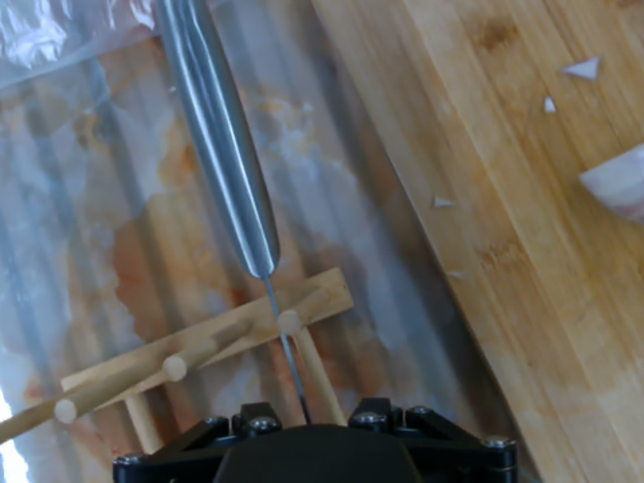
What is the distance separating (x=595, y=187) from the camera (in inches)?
10.83

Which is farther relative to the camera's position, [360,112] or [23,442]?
[23,442]

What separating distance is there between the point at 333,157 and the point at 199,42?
4.25 inches

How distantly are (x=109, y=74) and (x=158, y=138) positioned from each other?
0.045 meters

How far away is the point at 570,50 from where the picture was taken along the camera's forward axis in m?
0.282

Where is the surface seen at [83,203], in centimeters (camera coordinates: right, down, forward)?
(-13.1, -2.1, 33.4)

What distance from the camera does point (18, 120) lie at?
1.113 feet

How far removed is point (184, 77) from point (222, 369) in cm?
16.1

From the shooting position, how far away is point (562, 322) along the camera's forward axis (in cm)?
28.1

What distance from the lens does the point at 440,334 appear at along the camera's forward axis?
30.5 centimetres

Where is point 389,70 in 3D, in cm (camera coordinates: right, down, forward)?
(3.3, -8.3, 29.5)

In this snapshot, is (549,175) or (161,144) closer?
(549,175)

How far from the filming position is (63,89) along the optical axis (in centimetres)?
33.5

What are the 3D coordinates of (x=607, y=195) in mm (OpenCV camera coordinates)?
(127, -21, 272)

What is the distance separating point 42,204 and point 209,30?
0.168 metres

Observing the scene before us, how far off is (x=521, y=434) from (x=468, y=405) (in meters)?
0.028

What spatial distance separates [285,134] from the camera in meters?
0.318

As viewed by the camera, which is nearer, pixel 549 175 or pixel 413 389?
pixel 549 175

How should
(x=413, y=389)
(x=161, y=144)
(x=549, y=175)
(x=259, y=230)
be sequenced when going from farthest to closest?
(x=161, y=144)
(x=413, y=389)
(x=549, y=175)
(x=259, y=230)

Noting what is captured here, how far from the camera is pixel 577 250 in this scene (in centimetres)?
28.0

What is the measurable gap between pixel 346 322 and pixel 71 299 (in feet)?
0.500

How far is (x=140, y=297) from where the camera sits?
0.328 m

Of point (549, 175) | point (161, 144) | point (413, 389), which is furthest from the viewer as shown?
point (161, 144)
